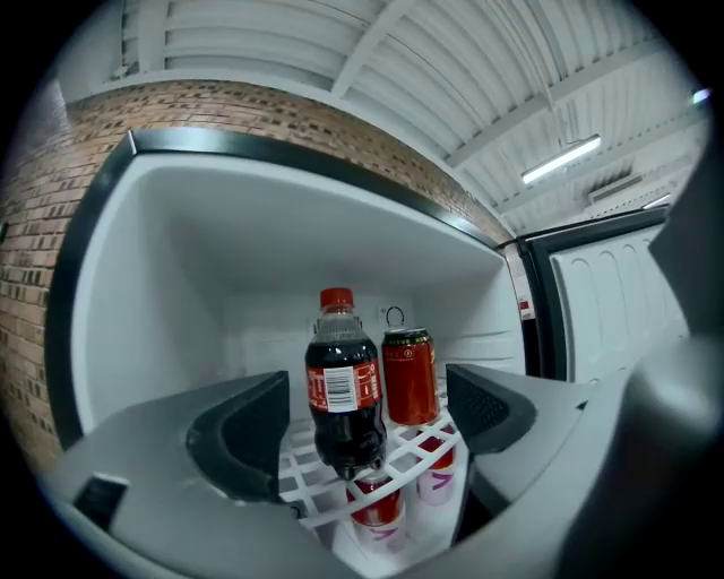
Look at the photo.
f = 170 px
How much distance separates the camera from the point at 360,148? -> 77.0 cm
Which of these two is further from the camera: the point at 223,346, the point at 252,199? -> The point at 223,346
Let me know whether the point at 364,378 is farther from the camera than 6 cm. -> Yes
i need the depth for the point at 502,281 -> 21.5 cm
